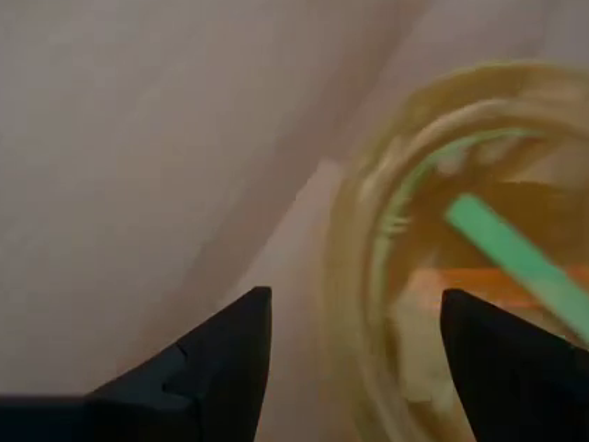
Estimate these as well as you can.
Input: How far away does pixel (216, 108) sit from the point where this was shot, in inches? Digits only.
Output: 5.7
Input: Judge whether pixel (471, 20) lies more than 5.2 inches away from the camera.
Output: Yes.
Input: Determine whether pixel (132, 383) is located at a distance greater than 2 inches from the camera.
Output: Yes.
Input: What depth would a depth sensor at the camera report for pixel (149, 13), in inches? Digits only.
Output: 6.0
